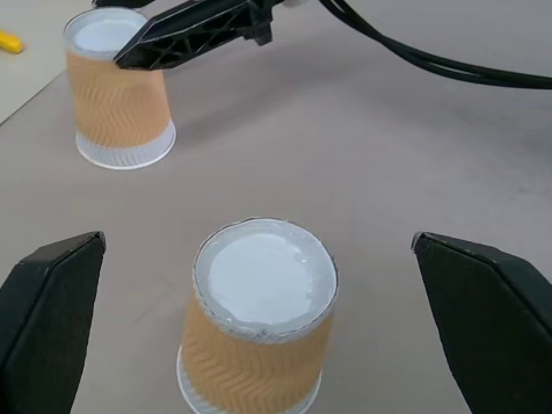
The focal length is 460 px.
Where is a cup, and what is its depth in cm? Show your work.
Position in the image: (120, 104)
Edge pixels: (96, 8), (133, 169)
Apparent span = √((133 − 96)² + (169 − 8)²) = 165 px
True span ≈ 10.3 cm
Depth = focal length × true span / apparent span = 460 × 10.3 / 165 = 28.7 cm
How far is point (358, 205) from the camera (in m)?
0.291
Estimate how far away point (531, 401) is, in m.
0.063
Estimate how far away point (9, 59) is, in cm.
39.6
